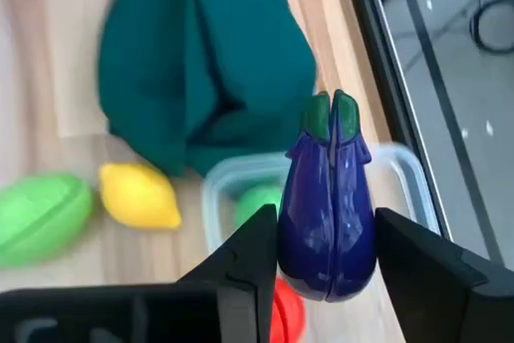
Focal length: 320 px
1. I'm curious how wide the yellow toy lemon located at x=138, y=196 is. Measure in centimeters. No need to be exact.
5 cm
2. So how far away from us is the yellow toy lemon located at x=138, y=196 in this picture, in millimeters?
213 mm
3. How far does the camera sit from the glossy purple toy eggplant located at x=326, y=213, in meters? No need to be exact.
0.10 m
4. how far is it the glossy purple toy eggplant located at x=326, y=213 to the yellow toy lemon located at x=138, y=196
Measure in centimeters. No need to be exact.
16 cm
